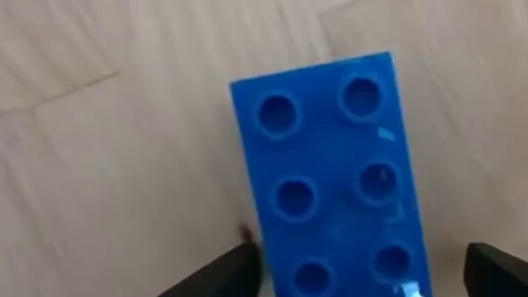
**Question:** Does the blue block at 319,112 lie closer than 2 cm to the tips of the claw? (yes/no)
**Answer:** No.

